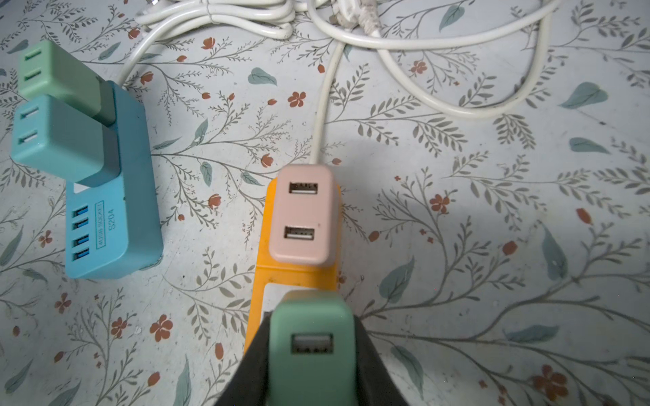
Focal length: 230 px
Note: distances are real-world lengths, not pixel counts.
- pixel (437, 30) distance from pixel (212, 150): 0.225 m
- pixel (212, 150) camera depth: 0.204 m
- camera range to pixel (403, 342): 0.141 m
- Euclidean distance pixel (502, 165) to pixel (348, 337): 0.167 m
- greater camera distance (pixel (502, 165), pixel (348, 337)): pixel (502, 165)
